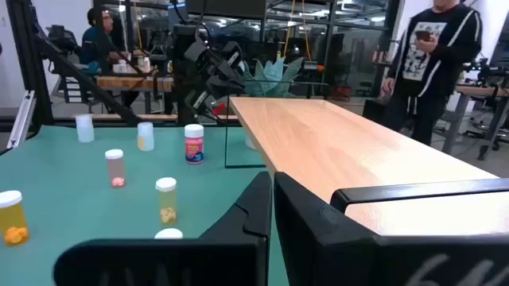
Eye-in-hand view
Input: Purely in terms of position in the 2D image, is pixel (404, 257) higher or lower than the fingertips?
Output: lower
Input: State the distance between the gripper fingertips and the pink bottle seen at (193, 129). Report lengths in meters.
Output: 0.430m
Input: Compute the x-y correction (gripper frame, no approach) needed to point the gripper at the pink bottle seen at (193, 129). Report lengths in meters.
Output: left by 0.131m and down by 0.105m
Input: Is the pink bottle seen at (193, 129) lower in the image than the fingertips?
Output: no
